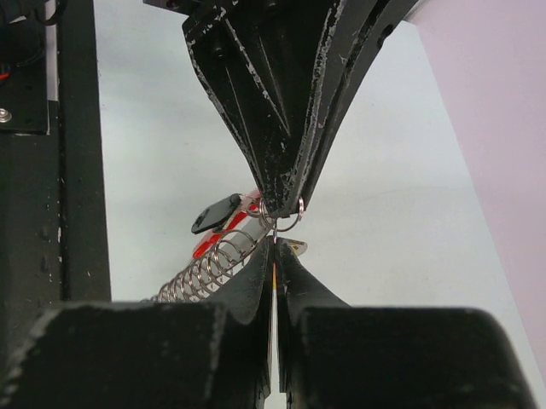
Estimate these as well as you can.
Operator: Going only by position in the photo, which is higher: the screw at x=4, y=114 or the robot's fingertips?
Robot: The screw at x=4, y=114.
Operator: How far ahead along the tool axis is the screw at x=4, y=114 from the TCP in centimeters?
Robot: Around 19.6 cm.
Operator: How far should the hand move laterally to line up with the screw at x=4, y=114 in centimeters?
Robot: Left by 26.9 cm.
